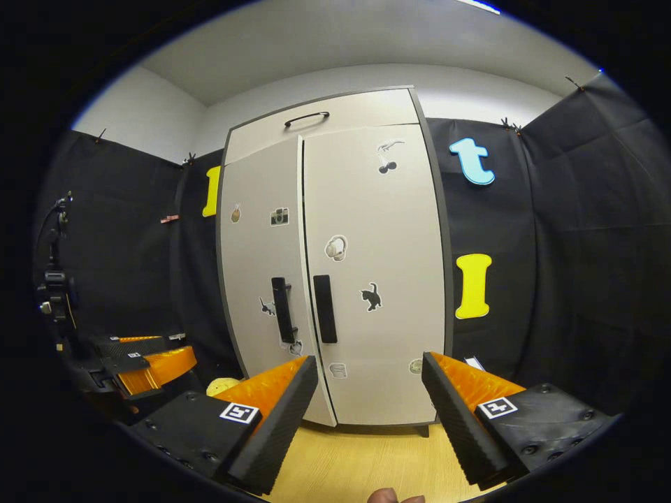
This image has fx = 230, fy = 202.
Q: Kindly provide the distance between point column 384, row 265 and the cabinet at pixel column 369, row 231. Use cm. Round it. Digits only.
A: 8
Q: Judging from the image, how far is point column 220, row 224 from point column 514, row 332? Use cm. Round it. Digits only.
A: 129
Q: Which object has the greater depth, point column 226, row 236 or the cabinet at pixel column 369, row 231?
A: point column 226, row 236
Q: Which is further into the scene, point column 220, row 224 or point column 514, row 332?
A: point column 514, row 332
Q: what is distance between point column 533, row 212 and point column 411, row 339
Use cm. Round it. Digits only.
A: 99
